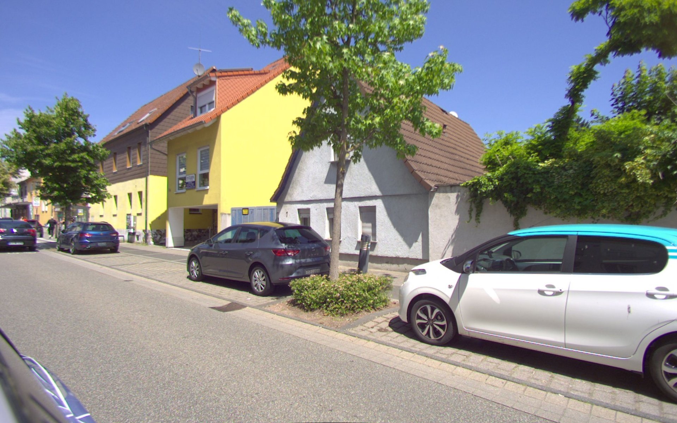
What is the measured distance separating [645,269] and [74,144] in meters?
22.1

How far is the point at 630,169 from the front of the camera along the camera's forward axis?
613cm

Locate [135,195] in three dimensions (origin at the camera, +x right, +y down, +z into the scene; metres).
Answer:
(-12.53, -0.89, 22.26)

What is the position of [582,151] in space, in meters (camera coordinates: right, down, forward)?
(4.99, -1.15, 7.06)

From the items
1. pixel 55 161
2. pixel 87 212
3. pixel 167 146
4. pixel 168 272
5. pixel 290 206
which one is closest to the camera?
pixel 168 272

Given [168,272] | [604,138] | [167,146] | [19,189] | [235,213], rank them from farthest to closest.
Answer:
[19,189] → [167,146] → [235,213] → [168,272] → [604,138]

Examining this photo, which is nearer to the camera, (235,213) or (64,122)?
(235,213)

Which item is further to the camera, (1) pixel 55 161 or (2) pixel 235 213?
(1) pixel 55 161

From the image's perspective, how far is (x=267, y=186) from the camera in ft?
56.7

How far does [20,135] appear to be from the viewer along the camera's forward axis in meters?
16.8

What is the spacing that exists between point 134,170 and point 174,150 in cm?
552

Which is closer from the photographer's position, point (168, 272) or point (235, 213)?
point (168, 272)

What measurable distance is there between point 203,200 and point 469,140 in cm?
1285

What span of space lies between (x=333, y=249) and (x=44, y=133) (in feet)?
60.5

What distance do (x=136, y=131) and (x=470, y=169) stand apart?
64.9ft

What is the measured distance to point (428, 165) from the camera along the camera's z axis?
1007 cm

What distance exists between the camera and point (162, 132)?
21.5 m

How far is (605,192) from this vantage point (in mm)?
6409

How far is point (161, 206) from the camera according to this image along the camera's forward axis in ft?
69.9

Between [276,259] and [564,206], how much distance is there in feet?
18.6

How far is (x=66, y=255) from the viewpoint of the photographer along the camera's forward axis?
15.2 metres

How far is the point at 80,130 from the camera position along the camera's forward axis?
18029 millimetres

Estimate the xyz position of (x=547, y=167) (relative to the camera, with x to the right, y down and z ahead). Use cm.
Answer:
(430, -83, 707)
